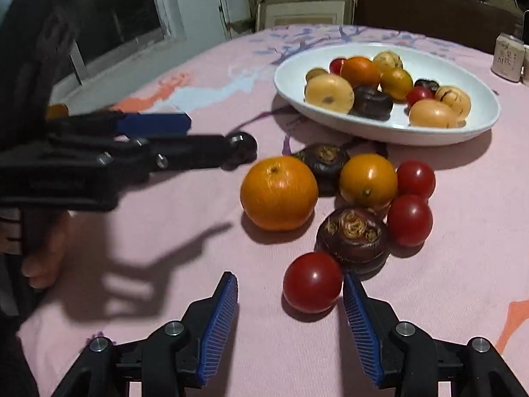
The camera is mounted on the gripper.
Input: Facing the lens head-on, would the white oval plate @ [422, 65] be off to your right or left?
Output: left
Input: After mirroring the image top-to-bottom, which would appear higher, the orange fruit @ [278, 194] or the cherry tomato @ [312, 283]?
Output: the cherry tomato
